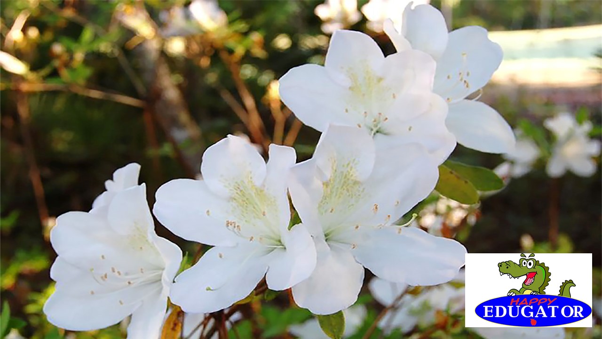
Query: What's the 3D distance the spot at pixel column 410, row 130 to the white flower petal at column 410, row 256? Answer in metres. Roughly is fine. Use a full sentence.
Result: The segment joining the spot at pixel column 410, row 130 and the white flower petal at column 410, row 256 has a length of 0.05 metres.
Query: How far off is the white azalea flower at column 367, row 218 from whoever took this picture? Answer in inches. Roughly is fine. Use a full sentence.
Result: The white azalea flower at column 367, row 218 sits 14 inches from the camera.
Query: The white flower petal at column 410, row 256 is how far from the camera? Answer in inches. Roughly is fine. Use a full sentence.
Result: Measured from the camera, the white flower petal at column 410, row 256 is 13 inches away.
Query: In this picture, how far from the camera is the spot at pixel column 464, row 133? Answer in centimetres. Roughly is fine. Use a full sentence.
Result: Measured from the camera, the spot at pixel column 464, row 133 is 38 centimetres away.
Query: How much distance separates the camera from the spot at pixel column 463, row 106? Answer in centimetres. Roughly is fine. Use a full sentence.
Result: The z-distance from the camera to the spot at pixel column 463, row 106 is 38 centimetres.
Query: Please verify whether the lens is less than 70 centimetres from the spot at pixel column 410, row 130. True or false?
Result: True
